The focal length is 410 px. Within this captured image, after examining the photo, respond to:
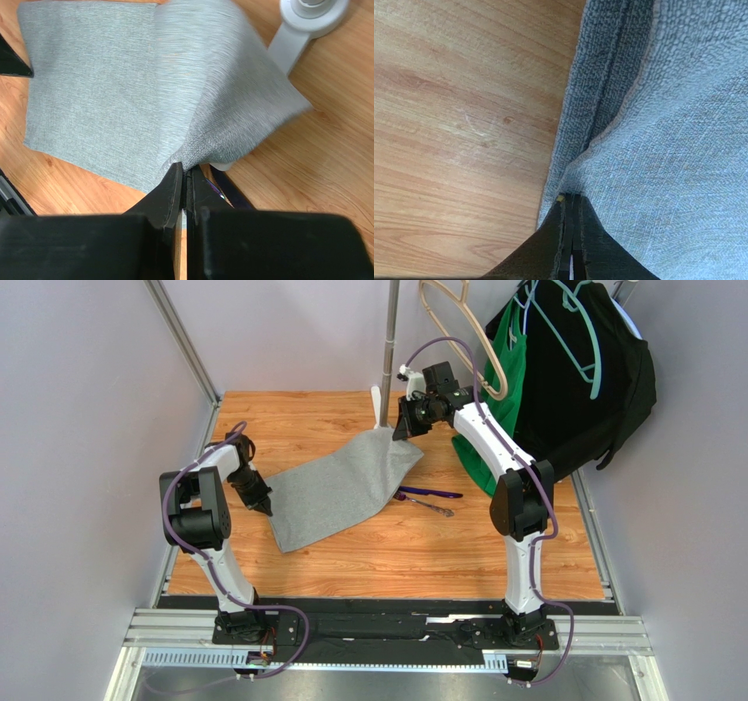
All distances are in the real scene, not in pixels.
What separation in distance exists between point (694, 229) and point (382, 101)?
0.456 ft

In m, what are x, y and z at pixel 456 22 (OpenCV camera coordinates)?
(-0.024, -0.027, 0.095)

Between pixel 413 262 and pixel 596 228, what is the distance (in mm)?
113

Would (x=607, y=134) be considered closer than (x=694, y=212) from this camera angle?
Yes

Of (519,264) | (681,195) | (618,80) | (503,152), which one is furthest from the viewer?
(681,195)

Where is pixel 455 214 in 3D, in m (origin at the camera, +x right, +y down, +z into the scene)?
(-0.041, 0.029, 0.157)

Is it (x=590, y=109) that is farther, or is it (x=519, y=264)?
(x=590, y=109)

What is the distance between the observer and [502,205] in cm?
15.5

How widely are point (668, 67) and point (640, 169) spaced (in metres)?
0.05

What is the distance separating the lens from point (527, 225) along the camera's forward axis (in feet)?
0.55

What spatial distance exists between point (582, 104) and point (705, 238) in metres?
0.11

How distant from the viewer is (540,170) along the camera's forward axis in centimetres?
14.0

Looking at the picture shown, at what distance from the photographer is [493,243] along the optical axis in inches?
6.98

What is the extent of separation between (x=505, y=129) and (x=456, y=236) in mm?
69

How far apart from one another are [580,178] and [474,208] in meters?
0.04

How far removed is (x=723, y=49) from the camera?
0.10m

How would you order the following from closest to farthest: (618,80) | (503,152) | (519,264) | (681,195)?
(519,264) → (618,80) → (503,152) → (681,195)

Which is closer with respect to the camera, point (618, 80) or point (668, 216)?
point (618, 80)

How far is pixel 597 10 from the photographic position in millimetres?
95

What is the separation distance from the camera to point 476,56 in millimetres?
102

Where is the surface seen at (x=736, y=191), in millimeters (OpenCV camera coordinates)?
(71, 21, 160)

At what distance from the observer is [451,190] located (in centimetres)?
14.5

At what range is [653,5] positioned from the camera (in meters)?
0.09
